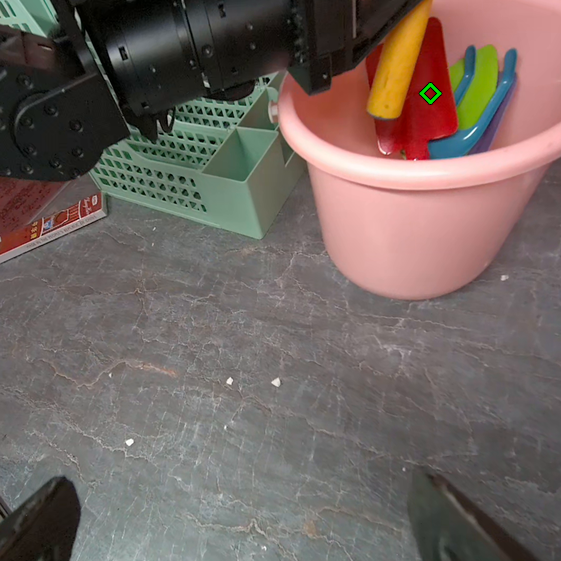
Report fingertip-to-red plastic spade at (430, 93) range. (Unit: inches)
13.5
